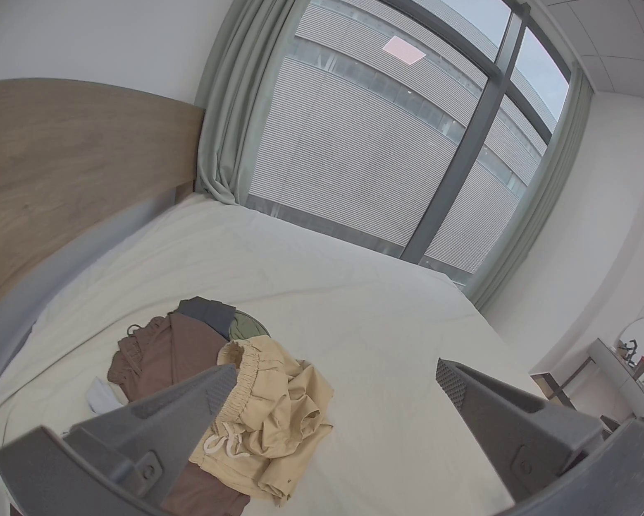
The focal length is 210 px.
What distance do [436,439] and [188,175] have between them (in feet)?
4.74

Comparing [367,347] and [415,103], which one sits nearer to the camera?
[367,347]

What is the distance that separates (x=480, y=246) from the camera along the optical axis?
1619 millimetres

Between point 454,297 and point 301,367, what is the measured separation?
1.27 m

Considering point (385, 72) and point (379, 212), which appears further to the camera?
point (379, 212)

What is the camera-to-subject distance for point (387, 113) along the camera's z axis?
1.15m

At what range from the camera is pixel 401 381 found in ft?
1.82

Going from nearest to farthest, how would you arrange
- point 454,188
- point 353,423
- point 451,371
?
point 451,371 < point 353,423 < point 454,188

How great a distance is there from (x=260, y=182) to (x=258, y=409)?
1.24m

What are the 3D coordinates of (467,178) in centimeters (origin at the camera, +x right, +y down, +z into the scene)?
(106.6, -58.8, 132.4)

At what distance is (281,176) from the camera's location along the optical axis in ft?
4.17

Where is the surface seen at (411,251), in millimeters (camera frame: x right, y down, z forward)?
(697, -49, 1592)

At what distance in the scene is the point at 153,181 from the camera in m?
0.70

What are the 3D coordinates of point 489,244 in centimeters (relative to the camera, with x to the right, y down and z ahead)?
(150.5, -12.5, 161.5)

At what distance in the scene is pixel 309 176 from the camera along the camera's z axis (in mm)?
1297

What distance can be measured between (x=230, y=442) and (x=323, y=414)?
17.5 cm

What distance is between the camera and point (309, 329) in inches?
24.15

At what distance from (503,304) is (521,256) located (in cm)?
50.2

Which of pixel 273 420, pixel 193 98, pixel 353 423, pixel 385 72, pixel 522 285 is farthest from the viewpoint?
pixel 522 285

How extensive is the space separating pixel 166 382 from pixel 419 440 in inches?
22.34

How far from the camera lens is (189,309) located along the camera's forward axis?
17.48 inches

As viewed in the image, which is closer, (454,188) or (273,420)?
(273,420)

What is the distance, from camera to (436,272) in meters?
1.60
